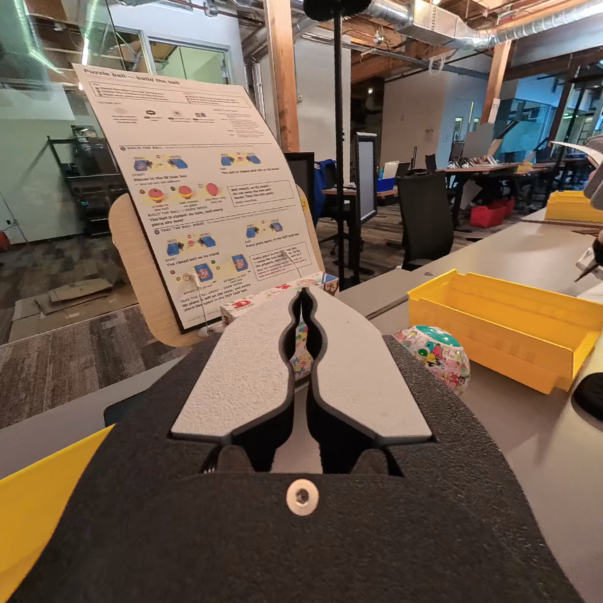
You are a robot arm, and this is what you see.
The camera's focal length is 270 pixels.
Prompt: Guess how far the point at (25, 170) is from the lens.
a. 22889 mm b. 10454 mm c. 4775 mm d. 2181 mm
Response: c

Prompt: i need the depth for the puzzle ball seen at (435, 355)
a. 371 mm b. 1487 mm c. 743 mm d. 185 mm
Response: a

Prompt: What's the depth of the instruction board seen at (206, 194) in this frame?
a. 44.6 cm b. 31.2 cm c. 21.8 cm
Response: a

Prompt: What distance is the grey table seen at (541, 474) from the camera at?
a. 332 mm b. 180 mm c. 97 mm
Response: a

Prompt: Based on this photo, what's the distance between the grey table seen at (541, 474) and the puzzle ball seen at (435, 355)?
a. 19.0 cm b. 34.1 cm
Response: a

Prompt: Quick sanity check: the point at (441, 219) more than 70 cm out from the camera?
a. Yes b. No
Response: a

